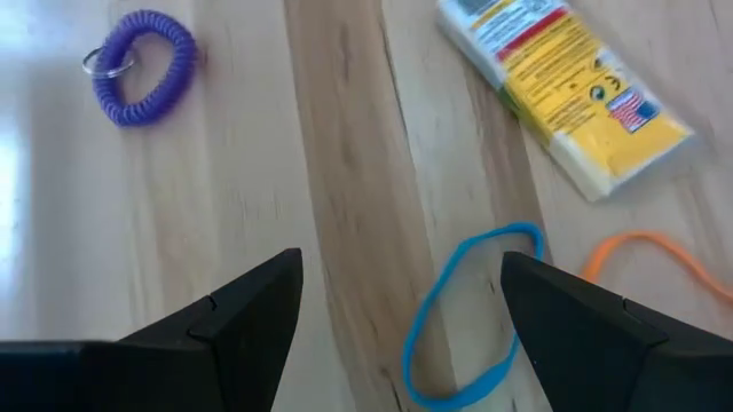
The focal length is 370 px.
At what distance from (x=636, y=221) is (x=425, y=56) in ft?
0.339

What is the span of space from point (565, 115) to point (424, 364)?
0.343 ft

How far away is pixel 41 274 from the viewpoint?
170mm

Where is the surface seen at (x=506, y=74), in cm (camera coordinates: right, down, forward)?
(5.1, -4.9, 13.5)

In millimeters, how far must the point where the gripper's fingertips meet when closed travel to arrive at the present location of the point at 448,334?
46

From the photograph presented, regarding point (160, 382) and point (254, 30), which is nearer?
point (160, 382)

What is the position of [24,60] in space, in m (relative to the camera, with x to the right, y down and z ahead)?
(-0.175, -0.076, 0.187)

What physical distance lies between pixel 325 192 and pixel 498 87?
0.079 metres

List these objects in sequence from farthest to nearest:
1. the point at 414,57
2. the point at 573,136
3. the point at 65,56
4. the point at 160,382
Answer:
the point at 65,56 > the point at 414,57 > the point at 573,136 > the point at 160,382

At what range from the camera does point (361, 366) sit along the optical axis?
0.143m

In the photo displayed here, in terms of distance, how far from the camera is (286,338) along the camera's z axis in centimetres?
9.2

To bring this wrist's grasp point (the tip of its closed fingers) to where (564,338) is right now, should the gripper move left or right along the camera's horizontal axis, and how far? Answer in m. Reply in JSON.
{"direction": "right", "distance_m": 0.031}

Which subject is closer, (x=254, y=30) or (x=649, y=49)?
(x=649, y=49)

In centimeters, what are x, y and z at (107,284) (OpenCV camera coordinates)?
(-11.7, 3.3, 16.4)

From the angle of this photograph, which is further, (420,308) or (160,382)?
(420,308)

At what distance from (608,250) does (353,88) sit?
0.118m

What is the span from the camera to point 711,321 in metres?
0.127

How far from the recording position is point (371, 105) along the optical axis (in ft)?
0.513

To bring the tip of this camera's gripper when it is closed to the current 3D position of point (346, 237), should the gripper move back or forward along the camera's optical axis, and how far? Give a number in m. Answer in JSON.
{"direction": "forward", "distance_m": 0.041}

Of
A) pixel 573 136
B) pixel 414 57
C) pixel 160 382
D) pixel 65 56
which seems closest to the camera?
pixel 160 382

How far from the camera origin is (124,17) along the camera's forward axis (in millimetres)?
174

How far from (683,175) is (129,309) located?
228 millimetres

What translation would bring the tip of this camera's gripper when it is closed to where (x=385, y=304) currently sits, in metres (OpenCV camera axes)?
(-0.004, 0.018, 0.035)

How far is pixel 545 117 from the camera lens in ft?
0.432

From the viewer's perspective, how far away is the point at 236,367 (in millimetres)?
66

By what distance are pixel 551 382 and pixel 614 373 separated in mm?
22

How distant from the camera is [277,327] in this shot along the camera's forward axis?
8.5cm
